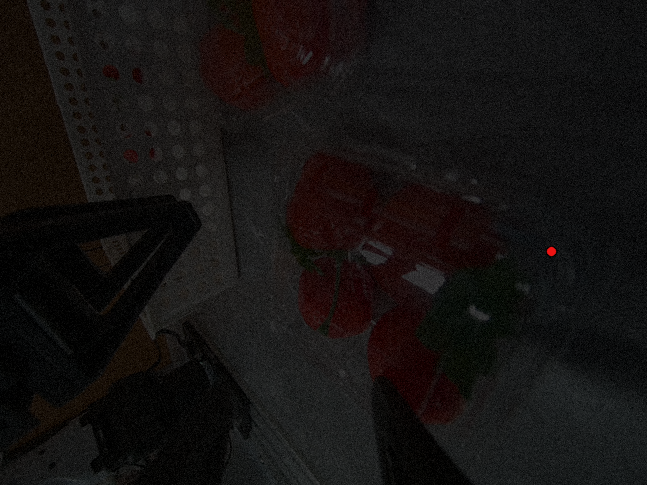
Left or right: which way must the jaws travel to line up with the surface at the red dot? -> Right
